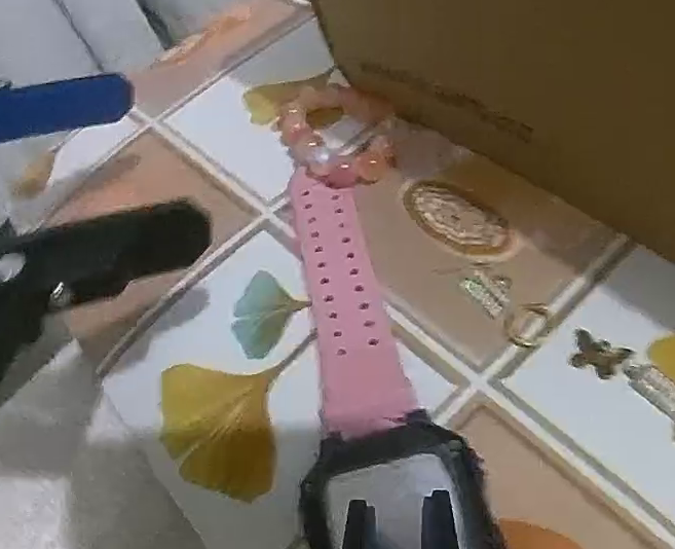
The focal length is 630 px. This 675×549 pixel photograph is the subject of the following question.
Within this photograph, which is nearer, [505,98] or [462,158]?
[505,98]

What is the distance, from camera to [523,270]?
17.3 cm

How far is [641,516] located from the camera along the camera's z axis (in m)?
0.12

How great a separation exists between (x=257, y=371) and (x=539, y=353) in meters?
0.08

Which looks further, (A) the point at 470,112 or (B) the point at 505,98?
(A) the point at 470,112

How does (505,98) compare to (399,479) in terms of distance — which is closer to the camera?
(399,479)

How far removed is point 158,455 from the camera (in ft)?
0.56

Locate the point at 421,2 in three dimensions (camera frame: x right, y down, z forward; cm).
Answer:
(2.2, -7.7, 16.6)

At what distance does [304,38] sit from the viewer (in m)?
0.28

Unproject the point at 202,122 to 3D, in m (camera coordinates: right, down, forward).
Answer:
(-0.058, -0.066, 0.265)

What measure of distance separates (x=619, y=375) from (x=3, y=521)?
218mm

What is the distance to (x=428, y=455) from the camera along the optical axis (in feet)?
0.44

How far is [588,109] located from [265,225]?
0.369 ft

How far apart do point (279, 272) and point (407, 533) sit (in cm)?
9.8

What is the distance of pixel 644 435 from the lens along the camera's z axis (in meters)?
0.14

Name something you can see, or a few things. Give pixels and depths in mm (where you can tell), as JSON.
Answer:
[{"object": "pink bead bracelet", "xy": [334, 139]}, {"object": "watch", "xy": [390, 499], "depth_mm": 128}]

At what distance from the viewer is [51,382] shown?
0.21 meters

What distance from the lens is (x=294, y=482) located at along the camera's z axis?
0.15m
